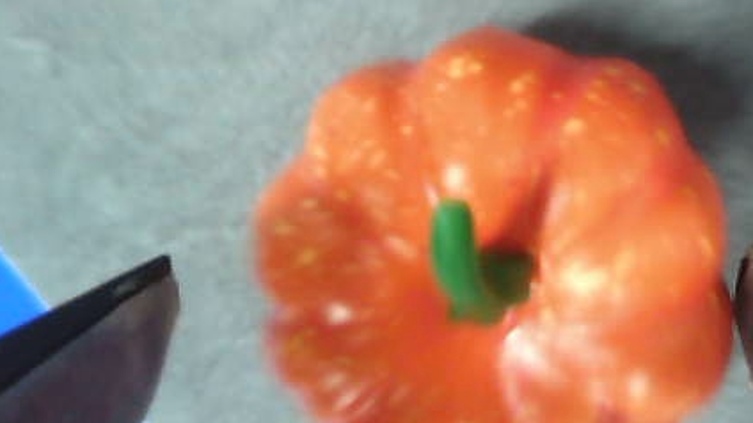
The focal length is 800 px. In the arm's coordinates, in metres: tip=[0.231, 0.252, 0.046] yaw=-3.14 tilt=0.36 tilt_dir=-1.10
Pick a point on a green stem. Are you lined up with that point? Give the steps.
Green stem: pixel (467, 263)
Going straight down, the gripper lands at: (459, 278)
Gap right in the picture ≈ 0.005 m
Gap up in the picture ≈ 0.008 m
Picture right, in the arm's axes = (cos(yaw), sin(yaw)) = (cos(-3.14), sin(-3.14)) = (-1.000, -0.002)
Picture up, in the arm's axes = (-sin(yaw), cos(yaw)) = (0.002, -1.000)
Move = gap right × picture right + gap up × picture up = 0.005 × (-1.000, -0.002) + 0.008 × (0.002, -1.000) = (-0.005, -0.008) m
Goal = tip + move = (0.231, 0.252) + (-0.005, -0.008) = (0.226, 0.244) m
Distance to move = √((-0.005)² + (-0.008)²) = 0.009 m
Lined up (within 0.02 m)? 0.009 < 0.02, so yes
